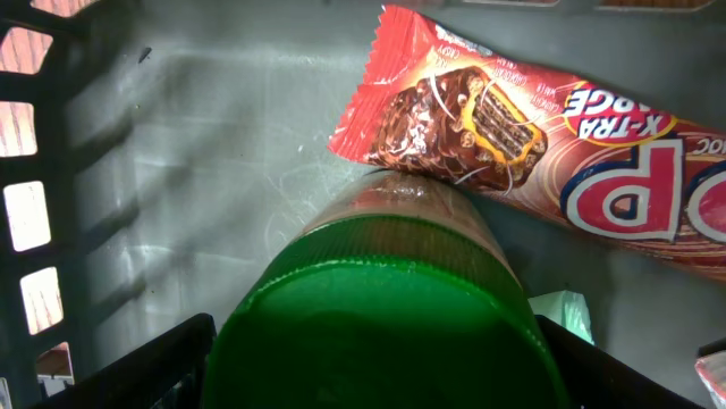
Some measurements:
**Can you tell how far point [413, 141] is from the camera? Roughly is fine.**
Depth: 5 in.

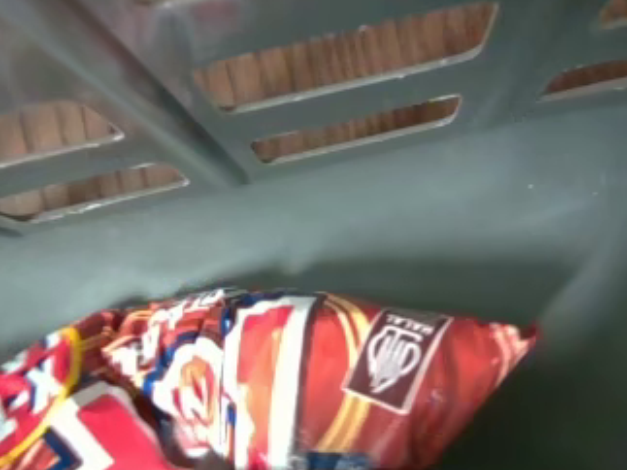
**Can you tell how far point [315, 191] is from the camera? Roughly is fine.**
Depth: 4 in.

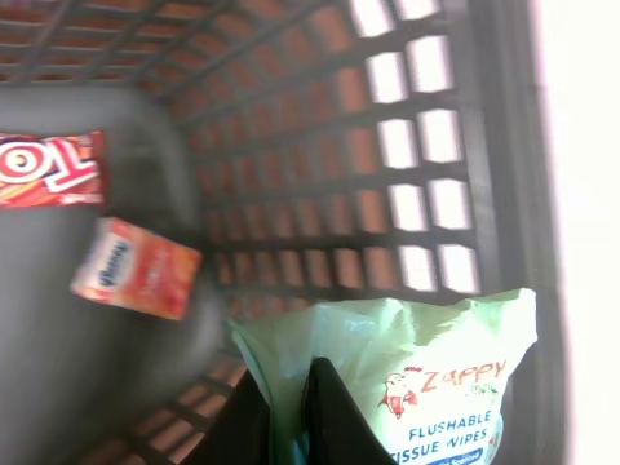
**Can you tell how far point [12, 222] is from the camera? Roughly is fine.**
Depth: 9 in.

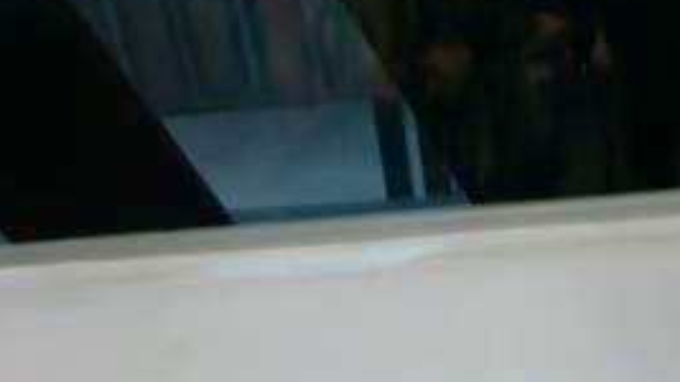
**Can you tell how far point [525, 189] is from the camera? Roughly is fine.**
Depth: 28 in.

